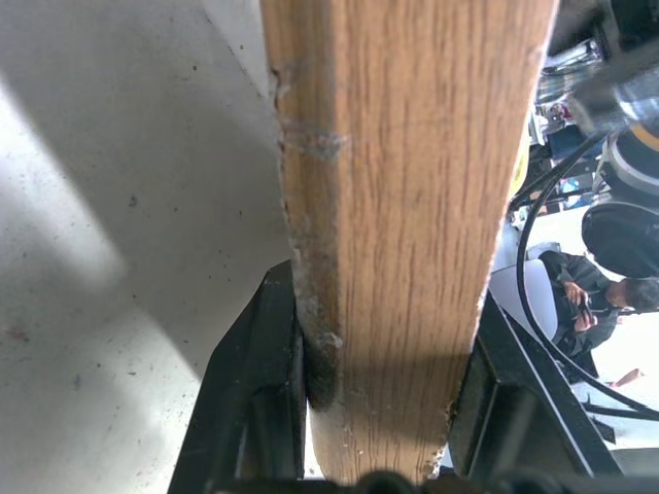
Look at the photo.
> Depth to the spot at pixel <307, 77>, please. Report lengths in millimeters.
About 43 millimeters.
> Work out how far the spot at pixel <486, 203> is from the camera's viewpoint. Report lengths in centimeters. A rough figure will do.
About 5 centimeters.
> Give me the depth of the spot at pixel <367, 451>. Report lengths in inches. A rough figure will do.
About 3 inches.
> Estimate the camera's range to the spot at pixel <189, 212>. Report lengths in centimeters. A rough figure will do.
About 10 centimeters.
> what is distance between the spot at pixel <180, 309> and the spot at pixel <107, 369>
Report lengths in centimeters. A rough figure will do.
About 2 centimeters.
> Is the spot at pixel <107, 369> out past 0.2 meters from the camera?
No.
